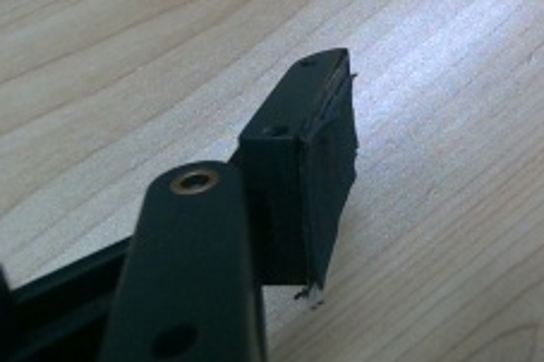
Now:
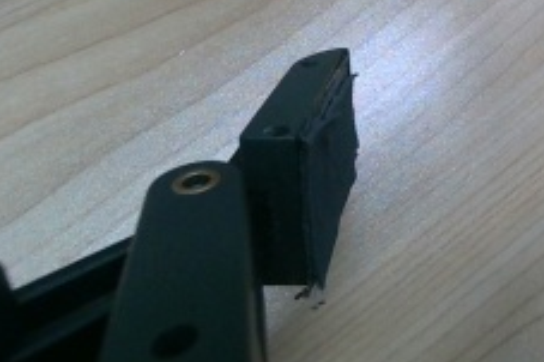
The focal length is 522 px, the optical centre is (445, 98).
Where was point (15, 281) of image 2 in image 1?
out of view
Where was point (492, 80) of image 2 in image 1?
[460, 88]
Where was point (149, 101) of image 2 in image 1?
[106, 119]
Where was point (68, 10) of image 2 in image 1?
[25, 28]
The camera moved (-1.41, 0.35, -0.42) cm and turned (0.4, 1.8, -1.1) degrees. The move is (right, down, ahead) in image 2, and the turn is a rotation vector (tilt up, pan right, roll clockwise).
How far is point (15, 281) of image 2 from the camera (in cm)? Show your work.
In image 1: out of view, so can't triangulate
Estimated depth ≈ 10.8 cm
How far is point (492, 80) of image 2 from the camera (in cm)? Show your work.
In image 1: (460, 88)
Lens distortion: small
Corrected for the turn = (460, 88) rotated by (-0.4, -1.8, 1.1) degrees = (444, 92)
Parallax in x = 444 - 492 = -48 px
Pixels from centre = 444 - 445 = -1 px
Depth = (focal length × move right - pixels from centre × move ahead) / parallax = (522 × (-1.41) - (-1) × (-0.42)) / (-48) = (-736.02 - 0.42) / (-48) = -736.44 / (-48) = 15.3 cm
